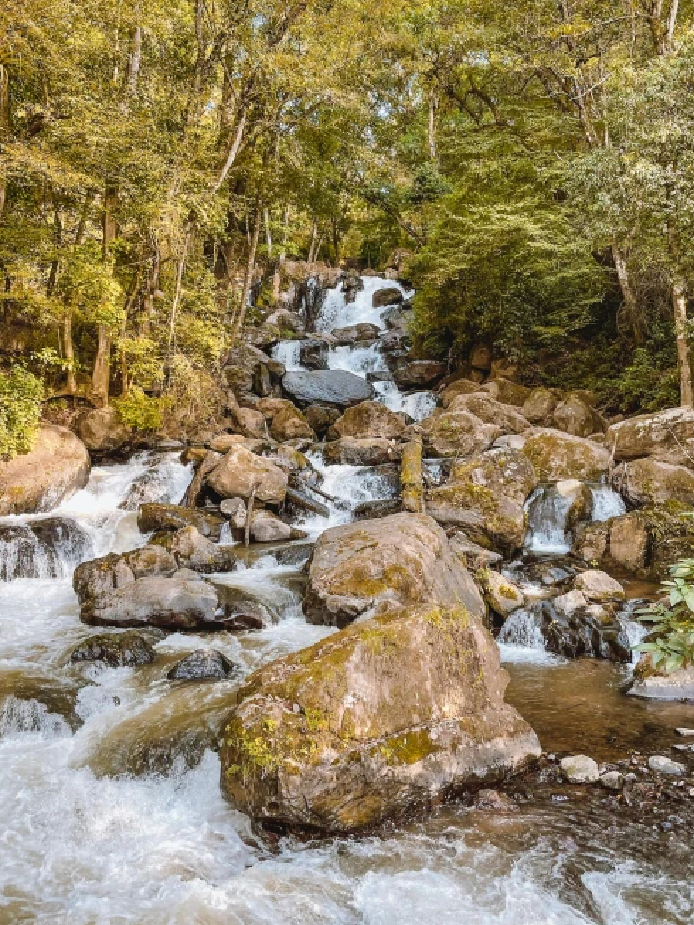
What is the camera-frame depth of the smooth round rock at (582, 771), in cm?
542.2
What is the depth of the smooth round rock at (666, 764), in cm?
548.4
